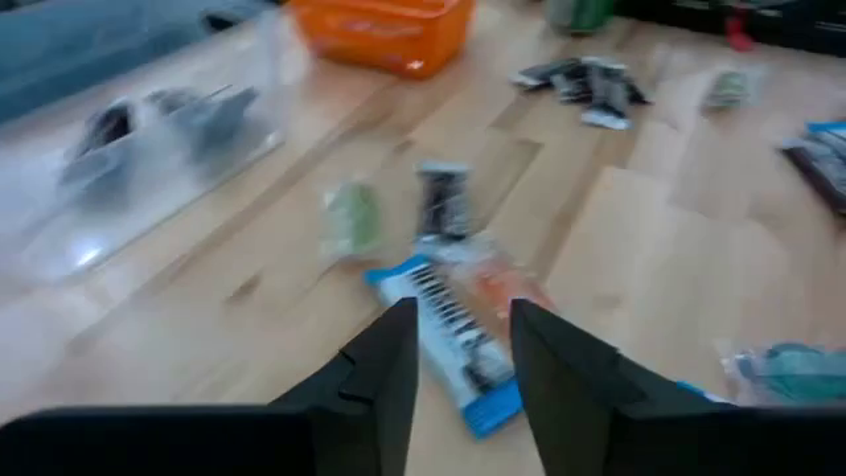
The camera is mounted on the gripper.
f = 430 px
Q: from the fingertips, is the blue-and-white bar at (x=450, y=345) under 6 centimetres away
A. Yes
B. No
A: B.
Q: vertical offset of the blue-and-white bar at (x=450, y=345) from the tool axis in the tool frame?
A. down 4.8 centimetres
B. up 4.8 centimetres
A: A.
